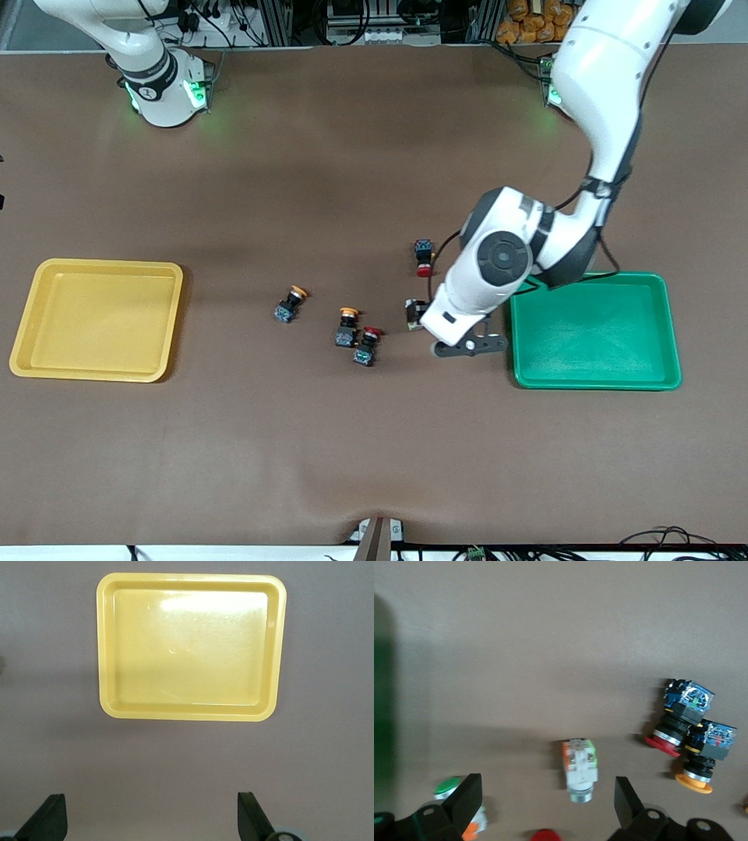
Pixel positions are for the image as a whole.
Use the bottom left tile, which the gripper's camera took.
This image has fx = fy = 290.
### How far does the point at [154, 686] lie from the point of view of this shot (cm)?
~56.6 cm.

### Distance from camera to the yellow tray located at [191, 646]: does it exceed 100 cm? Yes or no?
No.

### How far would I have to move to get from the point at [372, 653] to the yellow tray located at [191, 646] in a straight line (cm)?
~33.7 cm.

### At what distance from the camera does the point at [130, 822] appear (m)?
~0.633 m.

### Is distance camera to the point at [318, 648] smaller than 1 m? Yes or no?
Yes.

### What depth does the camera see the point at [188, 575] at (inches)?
~19.5 in.

